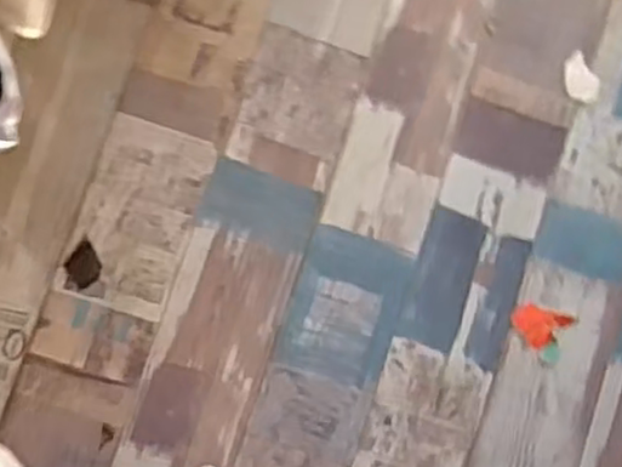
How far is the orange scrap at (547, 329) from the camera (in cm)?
134.0
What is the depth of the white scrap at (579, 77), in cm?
137.7
